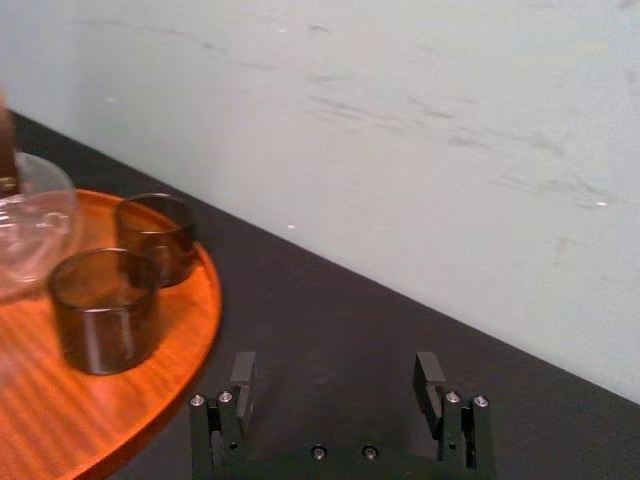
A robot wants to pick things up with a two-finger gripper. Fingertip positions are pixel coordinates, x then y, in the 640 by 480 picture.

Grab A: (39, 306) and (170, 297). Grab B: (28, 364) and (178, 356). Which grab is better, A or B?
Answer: A

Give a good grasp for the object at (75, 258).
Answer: [[31, 318], [177, 301]]

